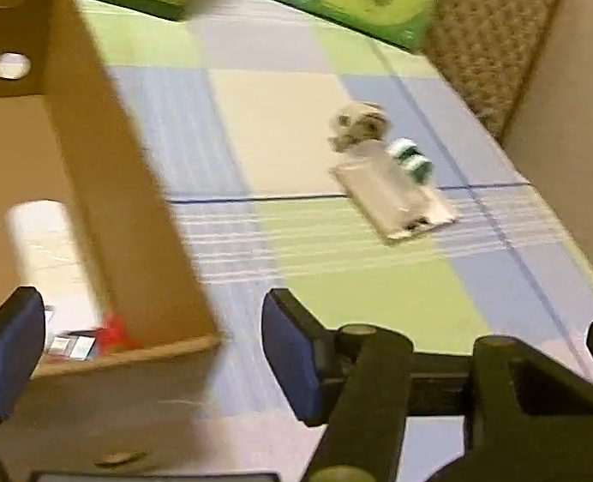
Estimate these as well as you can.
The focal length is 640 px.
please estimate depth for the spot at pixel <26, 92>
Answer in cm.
About 48.4 centimeters
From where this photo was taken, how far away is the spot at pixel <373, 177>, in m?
About 0.526 meters
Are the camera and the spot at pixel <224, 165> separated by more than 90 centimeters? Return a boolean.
False
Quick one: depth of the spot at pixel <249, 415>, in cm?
About 36.9 centimeters
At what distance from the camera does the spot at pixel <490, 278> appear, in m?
About 0.518 meters
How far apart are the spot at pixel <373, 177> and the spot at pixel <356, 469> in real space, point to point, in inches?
About 18.3 inches
